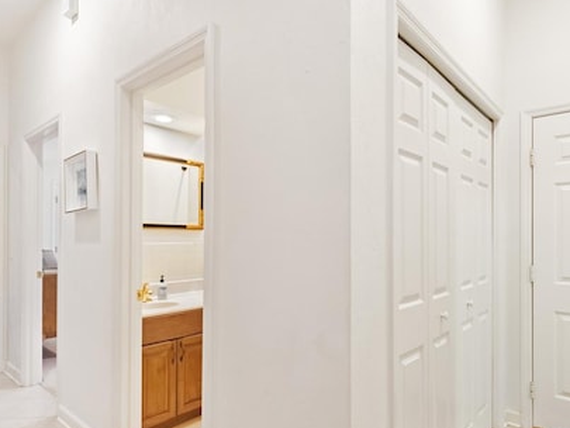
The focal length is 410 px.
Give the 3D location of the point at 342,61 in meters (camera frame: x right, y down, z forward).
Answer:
(0.17, -0.45, 1.25)

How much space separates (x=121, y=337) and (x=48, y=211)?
415 centimetres

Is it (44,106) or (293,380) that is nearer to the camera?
(293,380)

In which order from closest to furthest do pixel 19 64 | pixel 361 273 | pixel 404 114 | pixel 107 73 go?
1. pixel 361 273
2. pixel 404 114
3. pixel 107 73
4. pixel 19 64

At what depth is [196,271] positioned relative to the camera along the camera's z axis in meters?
3.62

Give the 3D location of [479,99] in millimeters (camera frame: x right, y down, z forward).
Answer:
(1082, -631, 2328)

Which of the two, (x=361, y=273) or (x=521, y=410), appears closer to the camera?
(x=361, y=273)

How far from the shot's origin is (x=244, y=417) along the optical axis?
1446mm

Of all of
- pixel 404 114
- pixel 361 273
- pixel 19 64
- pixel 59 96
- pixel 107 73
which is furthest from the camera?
pixel 19 64

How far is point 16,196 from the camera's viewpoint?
11.9 feet

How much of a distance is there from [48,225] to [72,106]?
345 cm

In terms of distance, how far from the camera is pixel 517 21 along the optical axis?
2805 millimetres

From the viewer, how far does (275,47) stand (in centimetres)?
145

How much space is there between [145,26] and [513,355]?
9.76 ft

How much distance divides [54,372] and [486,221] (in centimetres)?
399

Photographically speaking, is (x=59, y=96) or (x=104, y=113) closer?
(x=104, y=113)

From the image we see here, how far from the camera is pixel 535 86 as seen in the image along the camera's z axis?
8.89 ft

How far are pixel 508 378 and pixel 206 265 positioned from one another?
7.54 ft

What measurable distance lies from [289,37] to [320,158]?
0.44 metres

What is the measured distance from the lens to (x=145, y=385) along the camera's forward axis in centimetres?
238

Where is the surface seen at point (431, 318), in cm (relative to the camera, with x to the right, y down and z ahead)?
(61, 44, 168)

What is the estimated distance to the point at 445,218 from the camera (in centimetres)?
186

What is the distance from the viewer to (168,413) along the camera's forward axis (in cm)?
251
